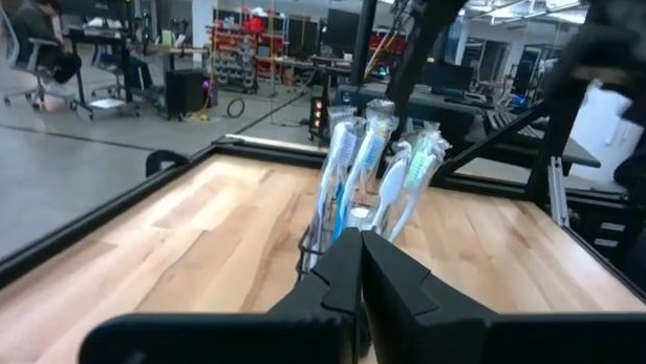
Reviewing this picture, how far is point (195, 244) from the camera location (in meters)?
0.426

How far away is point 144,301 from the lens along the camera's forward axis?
0.338m

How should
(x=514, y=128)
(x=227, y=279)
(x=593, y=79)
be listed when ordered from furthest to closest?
(x=514, y=128), (x=227, y=279), (x=593, y=79)

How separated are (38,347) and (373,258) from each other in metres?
0.332

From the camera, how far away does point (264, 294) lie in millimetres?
368

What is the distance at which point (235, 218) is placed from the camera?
0.492 m

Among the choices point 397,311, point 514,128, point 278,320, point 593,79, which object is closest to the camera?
point 278,320

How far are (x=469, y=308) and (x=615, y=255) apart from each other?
3.152 feet

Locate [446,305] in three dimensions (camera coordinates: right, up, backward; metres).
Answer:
(0.022, -0.022, -0.060)

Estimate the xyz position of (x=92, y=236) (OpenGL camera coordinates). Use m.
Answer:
(-0.277, -0.066, -0.410)

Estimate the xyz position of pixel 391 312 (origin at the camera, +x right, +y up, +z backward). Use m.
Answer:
(0.014, -0.027, -0.071)

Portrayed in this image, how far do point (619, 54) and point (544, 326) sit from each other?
1.034 feet

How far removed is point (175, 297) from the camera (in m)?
0.347

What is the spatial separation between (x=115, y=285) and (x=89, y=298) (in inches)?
0.98

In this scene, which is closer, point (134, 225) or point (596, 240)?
point (134, 225)

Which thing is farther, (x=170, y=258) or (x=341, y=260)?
(x=170, y=258)

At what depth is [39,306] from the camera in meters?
0.313

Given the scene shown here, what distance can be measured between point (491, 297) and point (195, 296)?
338 millimetres

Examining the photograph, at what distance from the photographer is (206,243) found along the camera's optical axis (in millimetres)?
432

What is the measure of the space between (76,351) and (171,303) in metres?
0.082

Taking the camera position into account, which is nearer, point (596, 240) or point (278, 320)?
point (278, 320)

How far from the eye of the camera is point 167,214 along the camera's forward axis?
18.74 inches

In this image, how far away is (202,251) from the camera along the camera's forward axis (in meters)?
0.418
